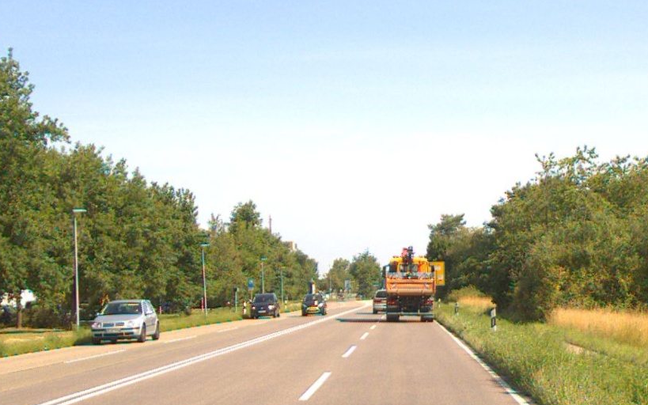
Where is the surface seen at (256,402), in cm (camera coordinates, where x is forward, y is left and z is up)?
(1762, 92, -263)

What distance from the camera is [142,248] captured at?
7887 centimetres

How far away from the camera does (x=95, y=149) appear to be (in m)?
80.0

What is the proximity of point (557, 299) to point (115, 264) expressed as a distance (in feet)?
104

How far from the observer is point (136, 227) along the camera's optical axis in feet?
258

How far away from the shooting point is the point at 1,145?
2321 inches

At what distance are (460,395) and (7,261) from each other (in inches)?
1630

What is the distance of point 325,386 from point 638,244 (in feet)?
123

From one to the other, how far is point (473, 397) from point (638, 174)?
202 ft

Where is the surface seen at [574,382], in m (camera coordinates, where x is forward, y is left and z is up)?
(16.21, -3.23, -2.21)

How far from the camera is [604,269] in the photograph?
56.2 m

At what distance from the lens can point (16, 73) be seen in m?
62.0

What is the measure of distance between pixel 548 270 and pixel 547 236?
10.4m

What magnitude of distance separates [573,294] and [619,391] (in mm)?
41199

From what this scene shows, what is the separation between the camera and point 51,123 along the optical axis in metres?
61.0

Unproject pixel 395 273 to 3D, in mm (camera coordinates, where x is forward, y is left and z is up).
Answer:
(69149, -3863, -3648)

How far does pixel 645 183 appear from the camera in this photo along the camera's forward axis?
7525 cm

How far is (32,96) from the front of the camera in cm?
6135
